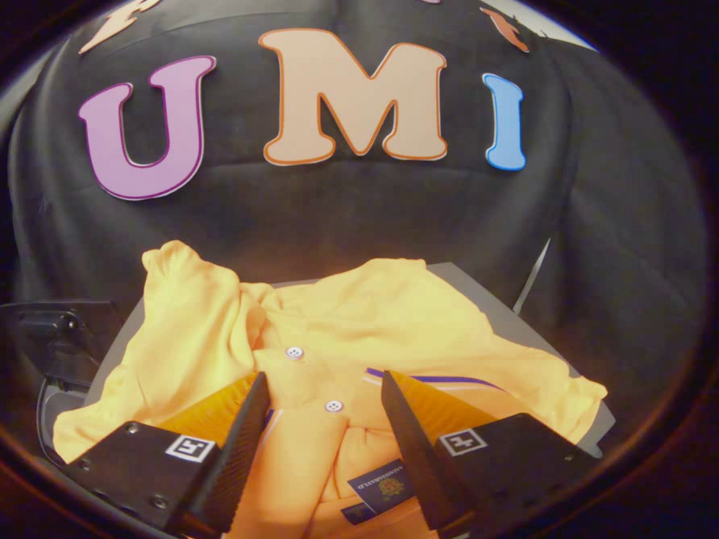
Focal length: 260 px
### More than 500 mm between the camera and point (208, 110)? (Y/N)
N

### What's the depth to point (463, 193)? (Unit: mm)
500 mm

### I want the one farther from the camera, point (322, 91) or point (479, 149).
Point (479, 149)

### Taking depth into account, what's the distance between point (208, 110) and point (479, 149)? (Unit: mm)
507 mm

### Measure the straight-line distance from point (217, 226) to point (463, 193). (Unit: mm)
486 mm

